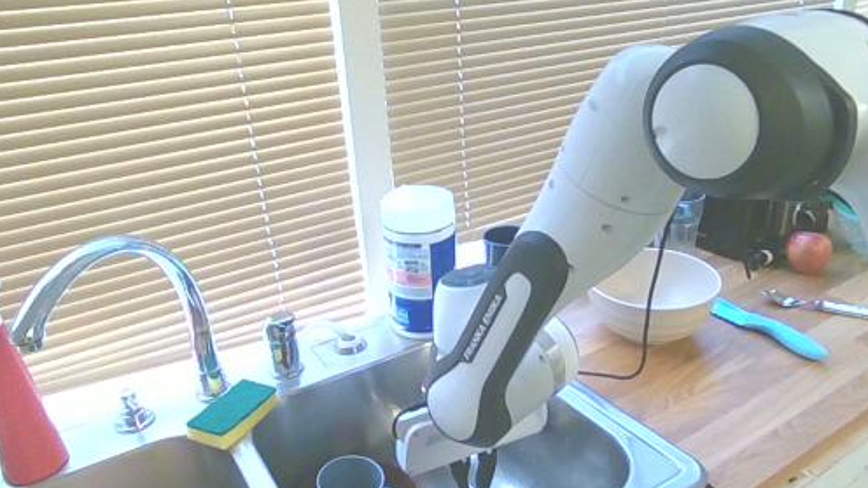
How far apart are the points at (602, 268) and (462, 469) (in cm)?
41.7
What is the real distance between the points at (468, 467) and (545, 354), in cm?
25.7
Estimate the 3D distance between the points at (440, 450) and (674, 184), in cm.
46.7
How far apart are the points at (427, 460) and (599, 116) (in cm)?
49.9
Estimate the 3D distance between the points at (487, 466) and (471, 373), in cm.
30.4
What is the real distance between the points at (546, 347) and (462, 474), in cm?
26.7
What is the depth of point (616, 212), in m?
0.552
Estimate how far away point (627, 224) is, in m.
0.559
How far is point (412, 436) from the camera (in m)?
0.818
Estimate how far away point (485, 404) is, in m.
0.647
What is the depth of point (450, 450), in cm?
85.1
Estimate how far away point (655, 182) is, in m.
0.533
